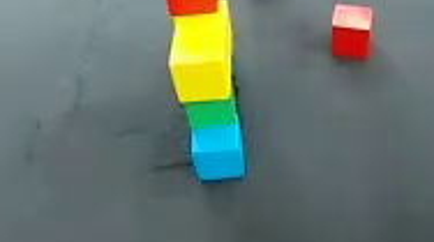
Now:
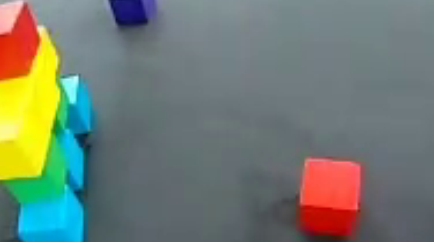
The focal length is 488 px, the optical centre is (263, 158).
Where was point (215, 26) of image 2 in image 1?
out of view
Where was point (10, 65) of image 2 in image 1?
[201, 2]
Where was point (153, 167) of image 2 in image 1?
[301, 106]
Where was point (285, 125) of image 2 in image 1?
[410, 78]
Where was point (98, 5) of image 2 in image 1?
out of view
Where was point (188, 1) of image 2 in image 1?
out of view
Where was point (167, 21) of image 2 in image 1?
out of view
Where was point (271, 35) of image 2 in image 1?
[386, 6]
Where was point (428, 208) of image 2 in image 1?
out of view
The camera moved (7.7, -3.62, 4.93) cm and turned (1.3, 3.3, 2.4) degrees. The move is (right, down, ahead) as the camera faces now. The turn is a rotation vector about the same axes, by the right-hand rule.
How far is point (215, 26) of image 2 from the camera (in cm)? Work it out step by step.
In image 1: out of view, so can't triangulate
Depth ≈ 39.3 cm
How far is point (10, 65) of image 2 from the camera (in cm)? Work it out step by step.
In image 1: (201, 2)
Lens distortion: too large to triangulate
Depth ≈ 22.9 cm
